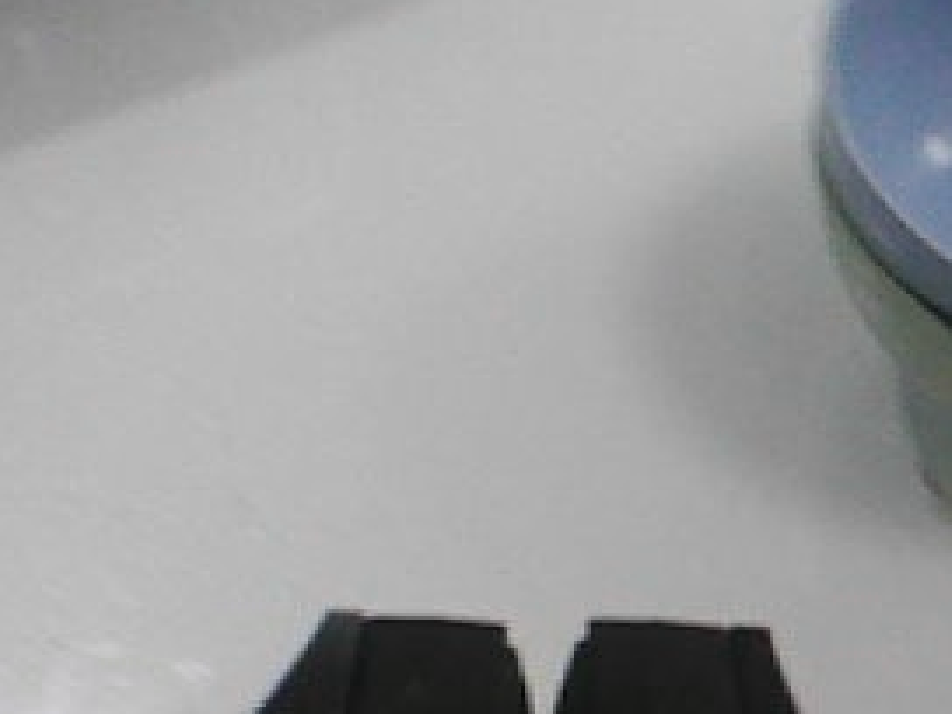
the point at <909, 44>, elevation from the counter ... 5.6 centimetres
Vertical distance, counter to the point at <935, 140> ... 3.3 centimetres
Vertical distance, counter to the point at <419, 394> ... 0.0 centimetres
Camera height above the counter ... 33.1 centimetres
